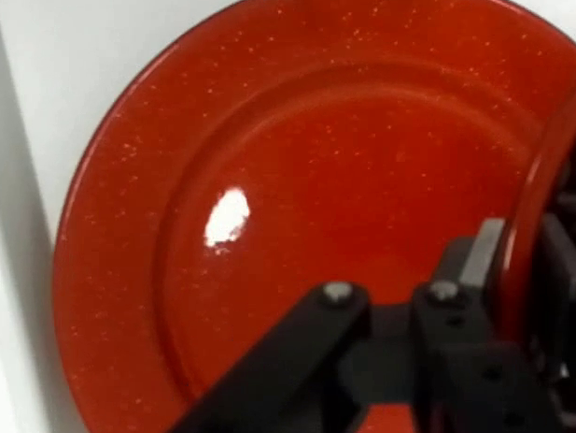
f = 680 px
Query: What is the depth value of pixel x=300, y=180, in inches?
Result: Around 11.5 in.
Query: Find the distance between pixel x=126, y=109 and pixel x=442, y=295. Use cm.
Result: Around 18.2 cm.
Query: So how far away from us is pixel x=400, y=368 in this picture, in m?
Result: Around 0.117 m.
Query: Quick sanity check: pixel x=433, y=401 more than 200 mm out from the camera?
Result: No.
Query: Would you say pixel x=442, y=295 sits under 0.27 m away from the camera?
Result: Yes.
